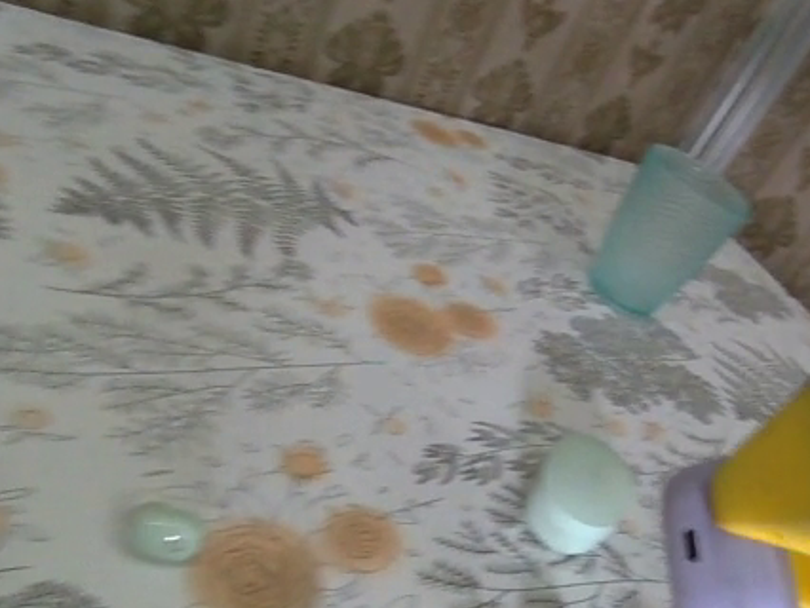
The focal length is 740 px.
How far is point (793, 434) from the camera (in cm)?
15.6
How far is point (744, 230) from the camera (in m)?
0.829
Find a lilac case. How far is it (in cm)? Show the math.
Location: (731, 582)
Endpoints: (672, 591), (790, 571)
Apparent span = sqrt((790 - 672)^2 + (591 - 571)^2) = 120 px
Physical span: about 2.7 cm
Depth = focal length * physical span / apparent span = 740 * 2.7 / 120 = 16.7 cm
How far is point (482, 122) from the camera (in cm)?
67.5
